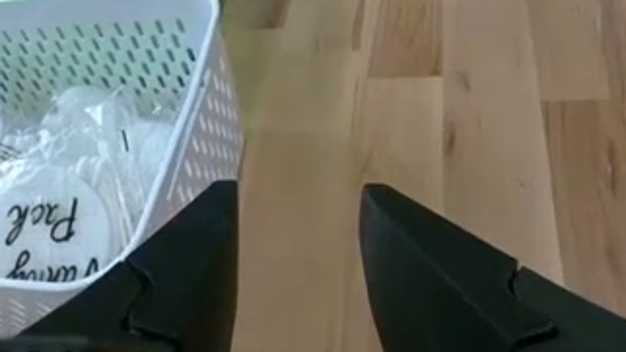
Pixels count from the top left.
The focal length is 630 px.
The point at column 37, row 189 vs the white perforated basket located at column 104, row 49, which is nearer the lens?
point at column 37, row 189
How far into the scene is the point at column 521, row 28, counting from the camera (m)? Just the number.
0.335
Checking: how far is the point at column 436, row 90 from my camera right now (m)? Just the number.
0.320
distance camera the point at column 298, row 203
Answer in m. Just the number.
0.295
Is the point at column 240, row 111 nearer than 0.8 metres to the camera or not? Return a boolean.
true
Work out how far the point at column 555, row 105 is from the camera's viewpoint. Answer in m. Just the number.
0.302
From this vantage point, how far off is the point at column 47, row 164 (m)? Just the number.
0.256
